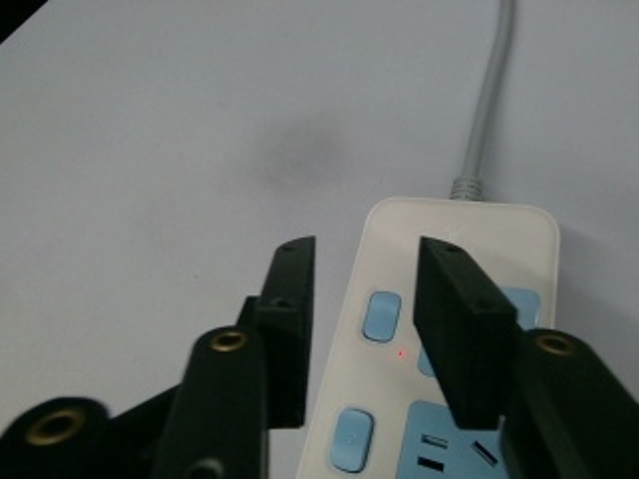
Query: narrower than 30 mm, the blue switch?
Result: Yes
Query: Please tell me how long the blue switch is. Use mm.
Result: 17 mm
